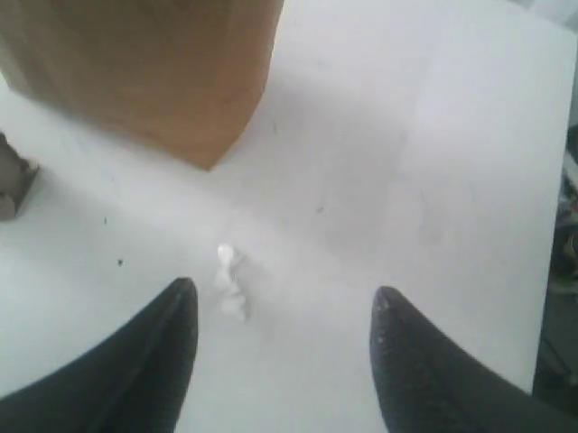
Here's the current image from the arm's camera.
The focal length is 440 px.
How far is the white scrap at (231, 282) laterally from where the fingertips are? left: 4.9 cm
What's the range from the camera to the white scrap at (231, 282)? approximately 41.1 cm
